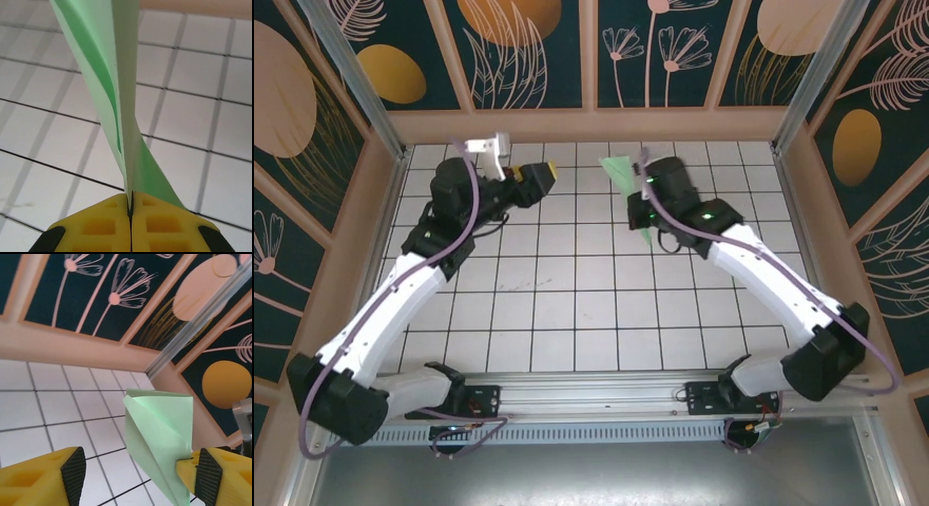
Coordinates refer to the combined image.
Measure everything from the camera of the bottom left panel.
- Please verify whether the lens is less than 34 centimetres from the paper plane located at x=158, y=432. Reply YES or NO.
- YES
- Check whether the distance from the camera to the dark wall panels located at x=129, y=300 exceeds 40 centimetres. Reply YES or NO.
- YES
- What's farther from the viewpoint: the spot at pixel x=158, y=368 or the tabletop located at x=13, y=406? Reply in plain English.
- Probably the spot at pixel x=158, y=368.
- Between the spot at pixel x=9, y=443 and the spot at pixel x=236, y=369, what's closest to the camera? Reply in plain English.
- I'd say the spot at pixel x=9, y=443.
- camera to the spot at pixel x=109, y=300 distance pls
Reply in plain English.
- The depth is 56.8 centimetres.
